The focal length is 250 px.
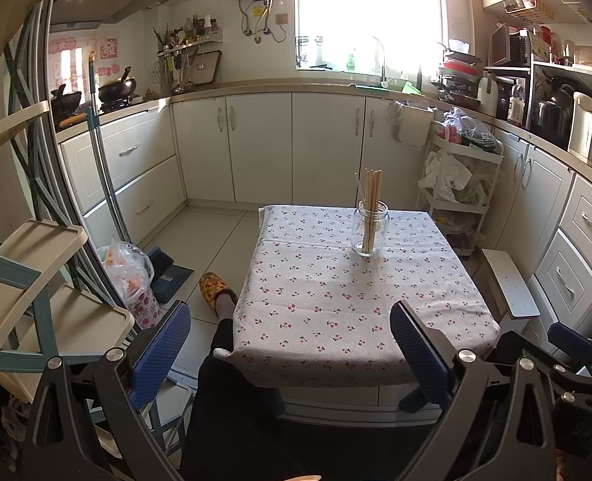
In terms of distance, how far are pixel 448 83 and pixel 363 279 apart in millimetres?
1473

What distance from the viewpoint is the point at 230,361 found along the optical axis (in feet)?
1.233

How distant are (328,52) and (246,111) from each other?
0.845 meters

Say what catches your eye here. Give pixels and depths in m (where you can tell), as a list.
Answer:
- plastic bag (129, 269): 0.672 m
- shelf rack (28, 253)
- clear glass jar (370, 231)
- slipper (216, 289): 0.940 m
- table (330, 293): 0.481 m

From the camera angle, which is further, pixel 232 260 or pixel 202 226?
pixel 202 226

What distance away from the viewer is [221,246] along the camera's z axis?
1.302 metres

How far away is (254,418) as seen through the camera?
1.085 ft

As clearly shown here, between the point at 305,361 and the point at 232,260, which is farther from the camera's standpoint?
the point at 232,260

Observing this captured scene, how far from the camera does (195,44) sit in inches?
49.77

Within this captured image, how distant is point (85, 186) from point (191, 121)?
2.456 ft

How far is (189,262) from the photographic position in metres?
1.194

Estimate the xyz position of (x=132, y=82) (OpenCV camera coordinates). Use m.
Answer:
(-0.957, -0.923, 0.997)

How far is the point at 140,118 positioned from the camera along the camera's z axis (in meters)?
0.991

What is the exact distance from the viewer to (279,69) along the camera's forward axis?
1.459 m

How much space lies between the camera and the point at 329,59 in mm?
1426

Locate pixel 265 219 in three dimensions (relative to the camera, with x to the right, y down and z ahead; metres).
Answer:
(-0.085, -0.059, 0.702)

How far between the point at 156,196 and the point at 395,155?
4.453 ft

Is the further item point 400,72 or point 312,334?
point 400,72
